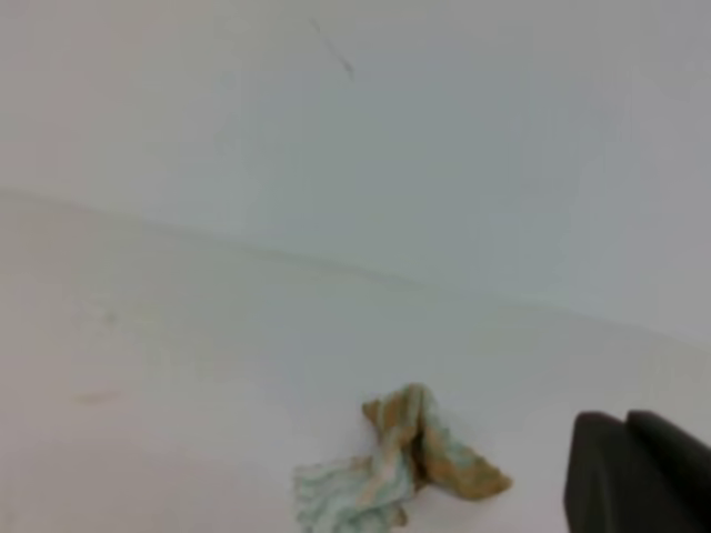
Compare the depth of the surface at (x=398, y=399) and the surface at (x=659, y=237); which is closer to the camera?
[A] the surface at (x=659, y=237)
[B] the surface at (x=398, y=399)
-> B
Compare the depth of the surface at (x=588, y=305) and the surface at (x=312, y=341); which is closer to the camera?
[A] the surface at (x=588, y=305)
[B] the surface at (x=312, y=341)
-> B
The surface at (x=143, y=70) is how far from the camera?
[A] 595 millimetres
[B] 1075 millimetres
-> A
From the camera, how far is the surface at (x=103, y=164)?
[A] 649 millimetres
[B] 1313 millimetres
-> A
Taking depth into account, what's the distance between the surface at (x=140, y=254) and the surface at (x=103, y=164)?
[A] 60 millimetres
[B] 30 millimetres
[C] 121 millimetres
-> C
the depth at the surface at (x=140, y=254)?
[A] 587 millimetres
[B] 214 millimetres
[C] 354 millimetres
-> A
